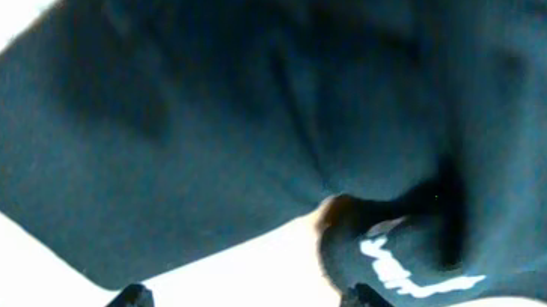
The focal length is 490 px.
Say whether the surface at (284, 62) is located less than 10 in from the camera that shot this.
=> yes
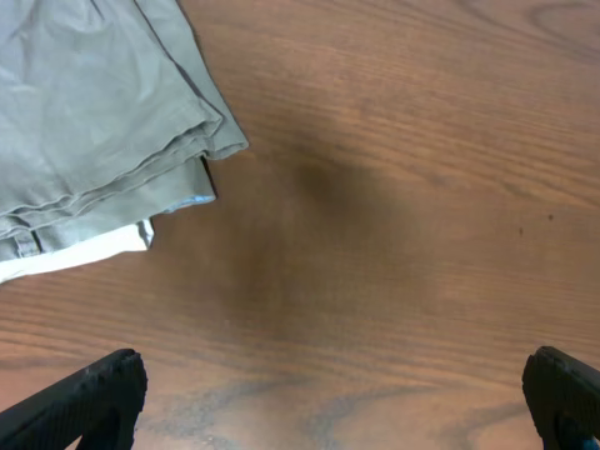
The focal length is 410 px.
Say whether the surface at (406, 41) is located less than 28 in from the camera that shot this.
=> yes
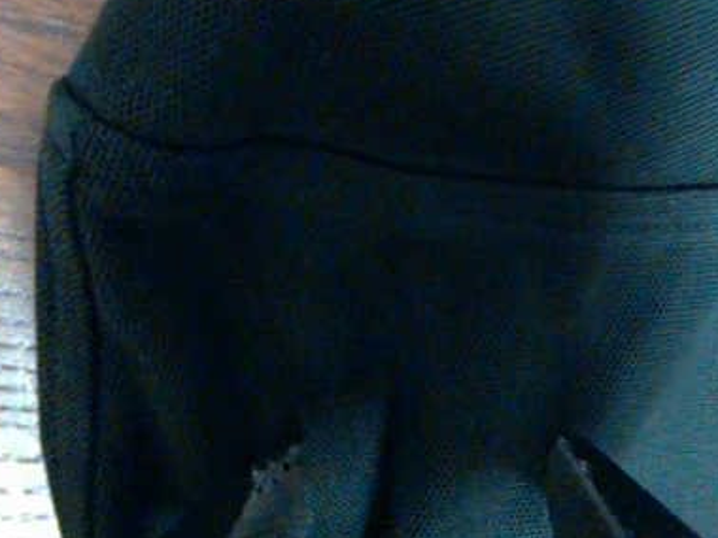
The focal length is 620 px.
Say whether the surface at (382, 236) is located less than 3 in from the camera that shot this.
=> no
